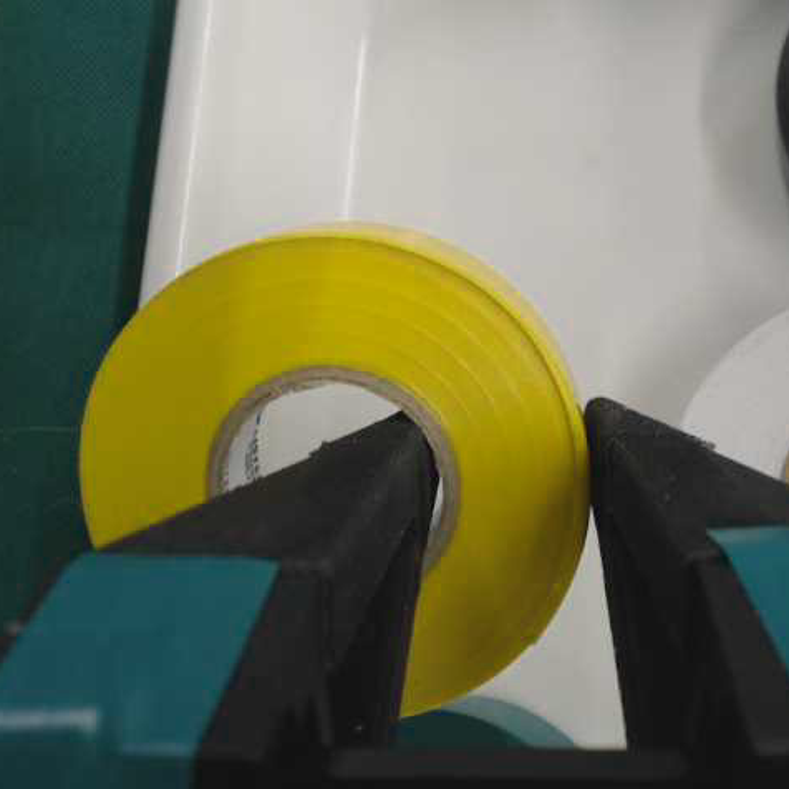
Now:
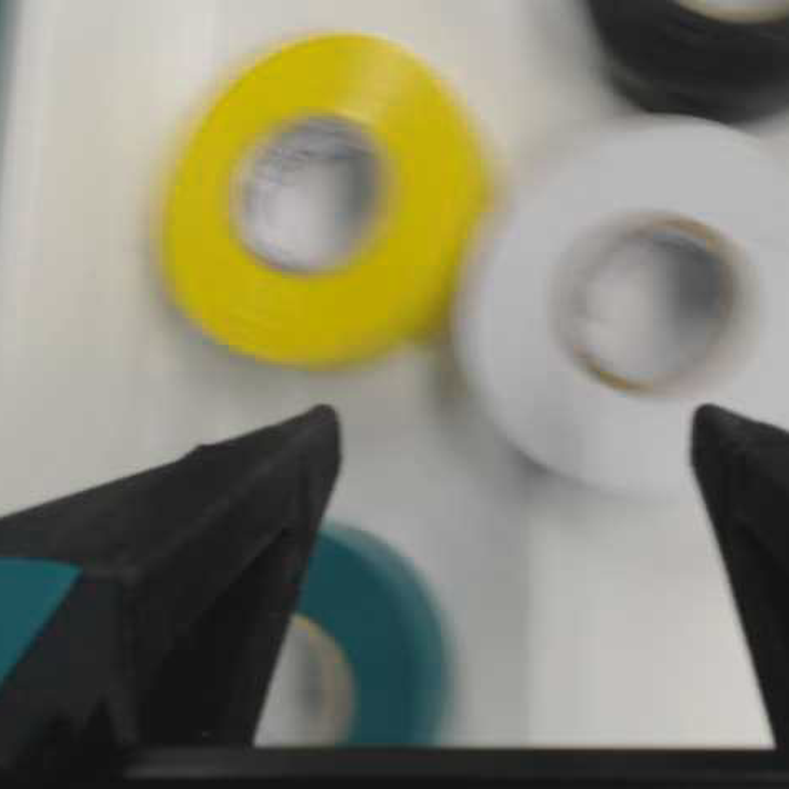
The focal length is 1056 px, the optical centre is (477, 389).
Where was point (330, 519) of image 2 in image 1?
[498, 708]
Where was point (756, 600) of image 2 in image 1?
on the gripper
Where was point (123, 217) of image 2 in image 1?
hidden
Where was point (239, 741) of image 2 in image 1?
on the gripper
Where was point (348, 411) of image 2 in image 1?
hidden
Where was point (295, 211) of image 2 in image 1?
hidden
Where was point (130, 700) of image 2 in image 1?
on the gripper
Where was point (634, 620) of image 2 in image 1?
out of view
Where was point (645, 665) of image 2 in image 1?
out of view
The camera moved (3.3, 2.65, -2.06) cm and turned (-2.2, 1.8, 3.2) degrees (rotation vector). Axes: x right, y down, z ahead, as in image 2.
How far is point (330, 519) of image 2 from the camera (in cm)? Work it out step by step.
Match in image 1: (498, 708)
Lens distortion: small
With the camera's turn undone = (498, 708) rotated by (2.2, -1.8, -3.2) degrees = (481, 663)
Disparity in x = 481 - 330 = 151 px
Pixels from centre = 481 - 477 = 4 px
Depth = (focal length · move right - pixels from centre · move ahead) / disparity = (1056 · 3.3 - 4 · (-2.06)) / 151 = (3484.8 - (-8.24)) / 151 = 3493.04 / 151 = 23.1 cm
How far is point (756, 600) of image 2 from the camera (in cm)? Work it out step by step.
Match in image 1: it moves with the camera, so can't triangulate
Estimated depth ≈ 13.8 cm
